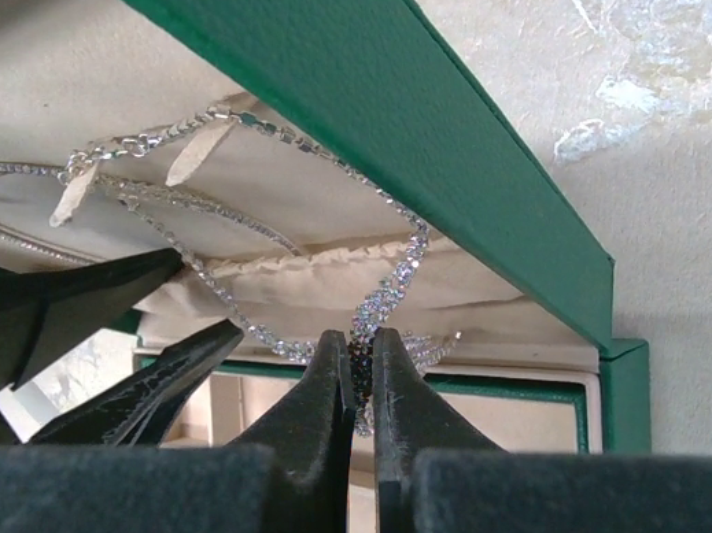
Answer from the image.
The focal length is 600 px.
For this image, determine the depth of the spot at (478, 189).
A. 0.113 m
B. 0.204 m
A
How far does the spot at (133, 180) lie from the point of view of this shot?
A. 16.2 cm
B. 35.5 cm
A
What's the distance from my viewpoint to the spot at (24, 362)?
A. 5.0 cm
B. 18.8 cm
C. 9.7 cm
B
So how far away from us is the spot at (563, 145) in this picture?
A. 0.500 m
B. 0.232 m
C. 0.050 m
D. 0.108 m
B
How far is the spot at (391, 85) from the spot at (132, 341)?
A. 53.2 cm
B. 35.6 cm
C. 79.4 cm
B
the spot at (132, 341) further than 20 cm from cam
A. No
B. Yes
B
